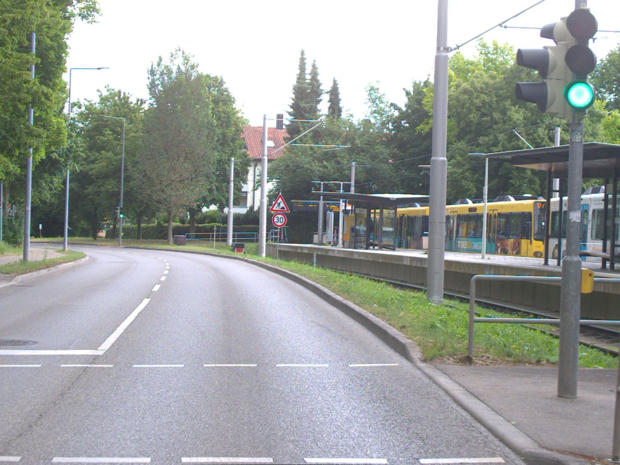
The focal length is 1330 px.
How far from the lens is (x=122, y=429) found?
31.7ft

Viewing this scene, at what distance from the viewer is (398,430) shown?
392 inches

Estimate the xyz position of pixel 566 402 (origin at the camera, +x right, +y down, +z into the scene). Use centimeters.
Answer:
(215, 142, 1117)

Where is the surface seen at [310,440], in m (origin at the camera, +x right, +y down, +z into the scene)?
(0.00, 1.47, 9.47)

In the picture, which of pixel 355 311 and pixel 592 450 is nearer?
pixel 592 450

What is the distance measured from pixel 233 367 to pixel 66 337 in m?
4.05

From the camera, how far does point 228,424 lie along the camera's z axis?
998cm

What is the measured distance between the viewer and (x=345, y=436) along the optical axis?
944 cm

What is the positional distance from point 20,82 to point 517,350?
62.0ft

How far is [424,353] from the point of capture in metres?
14.2

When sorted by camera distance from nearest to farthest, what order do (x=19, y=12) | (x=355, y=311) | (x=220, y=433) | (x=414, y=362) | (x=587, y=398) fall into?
(x=220, y=433) < (x=587, y=398) < (x=414, y=362) < (x=355, y=311) < (x=19, y=12)

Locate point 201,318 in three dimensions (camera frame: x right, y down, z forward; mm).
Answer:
(-1688, 1327, 20646)

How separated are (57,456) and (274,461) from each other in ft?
4.58

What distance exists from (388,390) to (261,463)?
3.72 m

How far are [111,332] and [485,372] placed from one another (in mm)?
6368

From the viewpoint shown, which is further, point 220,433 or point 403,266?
point 403,266

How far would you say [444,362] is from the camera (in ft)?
44.3

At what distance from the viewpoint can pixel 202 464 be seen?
839 cm

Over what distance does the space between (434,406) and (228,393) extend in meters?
1.84

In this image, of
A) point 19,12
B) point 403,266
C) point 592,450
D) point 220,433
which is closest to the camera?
point 592,450

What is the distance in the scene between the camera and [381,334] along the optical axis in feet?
57.8

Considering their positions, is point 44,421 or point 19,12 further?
point 19,12

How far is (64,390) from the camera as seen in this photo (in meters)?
11.7
